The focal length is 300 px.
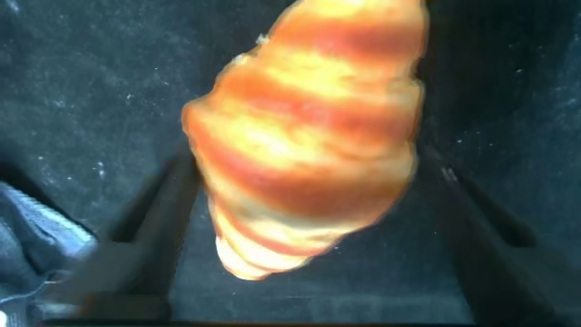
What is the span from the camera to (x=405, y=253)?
0.563 feet

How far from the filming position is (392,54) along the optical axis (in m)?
0.083

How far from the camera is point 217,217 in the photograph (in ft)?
0.384

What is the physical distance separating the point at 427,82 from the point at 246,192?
0.263ft

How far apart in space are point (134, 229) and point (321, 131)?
0.197 ft

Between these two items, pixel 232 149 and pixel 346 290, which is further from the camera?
pixel 346 290

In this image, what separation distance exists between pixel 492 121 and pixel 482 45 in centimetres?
3.3

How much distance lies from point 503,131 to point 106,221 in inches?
7.99

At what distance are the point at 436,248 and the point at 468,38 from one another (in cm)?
11.5

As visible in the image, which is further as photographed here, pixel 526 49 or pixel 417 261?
pixel 417 261

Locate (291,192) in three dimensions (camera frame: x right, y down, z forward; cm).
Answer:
(0.1, 0.8, 8.9)

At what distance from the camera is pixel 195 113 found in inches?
3.78

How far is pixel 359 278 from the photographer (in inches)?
7.44

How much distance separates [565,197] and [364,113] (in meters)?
0.131

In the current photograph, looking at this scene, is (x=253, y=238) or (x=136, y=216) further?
(x=253, y=238)

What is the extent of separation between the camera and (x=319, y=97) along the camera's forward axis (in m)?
0.082

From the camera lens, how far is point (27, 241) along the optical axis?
165mm

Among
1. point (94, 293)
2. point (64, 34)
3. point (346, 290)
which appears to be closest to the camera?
point (94, 293)

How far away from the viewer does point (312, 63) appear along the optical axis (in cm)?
8.2

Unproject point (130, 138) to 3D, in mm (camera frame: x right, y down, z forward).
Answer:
(-71, -13, 132)

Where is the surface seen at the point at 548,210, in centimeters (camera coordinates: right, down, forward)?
(13.2, 2.2, 14.8)

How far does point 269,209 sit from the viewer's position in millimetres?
94

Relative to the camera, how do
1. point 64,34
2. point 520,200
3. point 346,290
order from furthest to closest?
1. point 346,290
2. point 520,200
3. point 64,34
